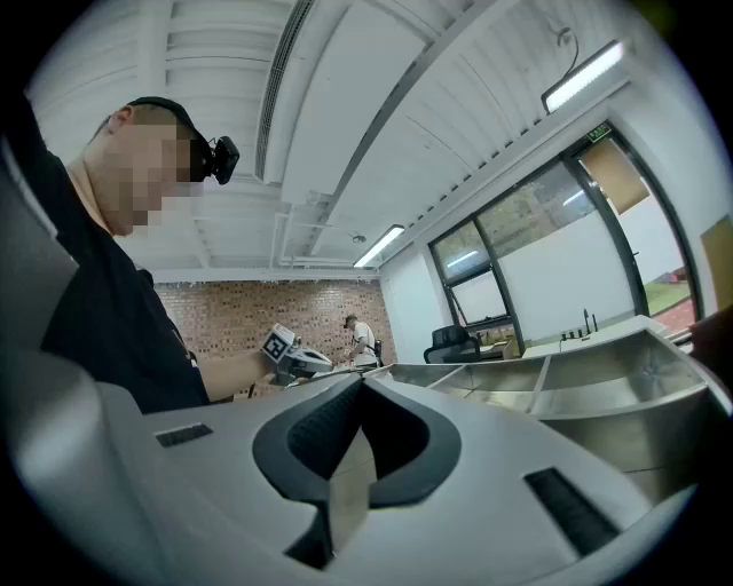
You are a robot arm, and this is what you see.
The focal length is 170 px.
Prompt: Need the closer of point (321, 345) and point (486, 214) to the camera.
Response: Point (486, 214)

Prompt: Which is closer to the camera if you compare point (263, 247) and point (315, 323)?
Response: Point (263, 247)

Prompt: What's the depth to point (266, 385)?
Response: 2.43 meters

